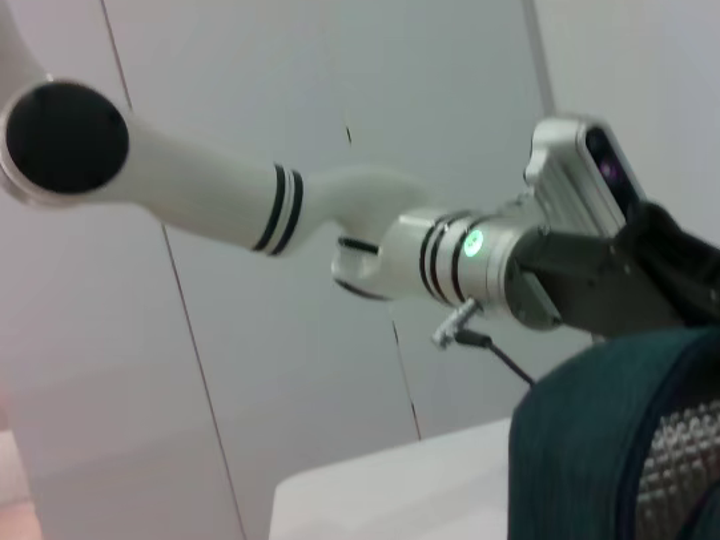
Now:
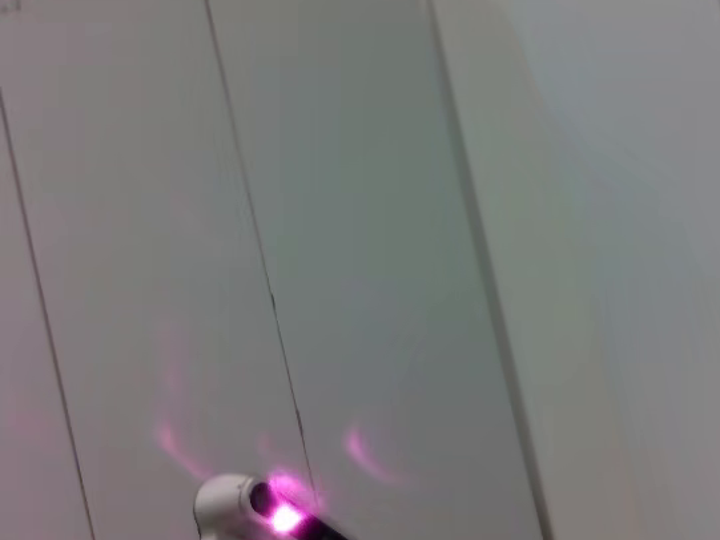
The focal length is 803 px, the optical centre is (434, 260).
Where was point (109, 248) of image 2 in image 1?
[194, 59]
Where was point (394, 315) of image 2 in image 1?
[458, 128]
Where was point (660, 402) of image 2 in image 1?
out of view
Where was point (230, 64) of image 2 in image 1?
out of view
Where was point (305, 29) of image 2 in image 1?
out of view
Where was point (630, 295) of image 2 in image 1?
[701, 67]
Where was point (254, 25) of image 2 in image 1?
out of view
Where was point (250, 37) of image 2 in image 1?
out of view
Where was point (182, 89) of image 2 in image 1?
out of view
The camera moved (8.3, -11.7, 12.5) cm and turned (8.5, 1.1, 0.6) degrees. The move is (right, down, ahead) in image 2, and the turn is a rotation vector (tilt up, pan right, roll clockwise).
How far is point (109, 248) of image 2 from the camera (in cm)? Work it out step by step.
Match in image 1: (194, 59)
Lens distortion: small
Corrected for the turn = (194, 59) rotated by (-8.5, -1.1, -0.6) degrees = (182, 184)
Disparity in x = 182 - 109 = 73 px
Pixels from centre = 182 - 434 = -252 px
Depth = (focal length * move right - pixels from centre * move ahead) / disparity = (803 * 8.3 - (-252) * 12.5) / 73 = (6664.9 - (-3150)) / 73 = 9814.9 / 73 = 134.5 cm
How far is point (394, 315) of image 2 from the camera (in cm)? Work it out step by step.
Match in image 1: (458, 128)
Lens distortion: small
Corrected for the turn = (458, 128) rotated by (-8.5, -1.1, -0.6) degrees = (442, 248)
Disparity in y = 248 - 315 = -67 px
Pixels from centre = 248 - 260 = -12 px
Depth = (focal length * move down - pixels from centre * move ahead) / disparity = (803 * (-11.7) - (-12) * 12.5) / (-67) = (-9395.1 - (-150)) / (-67) = -9245.1 / (-67) = 138.0 cm
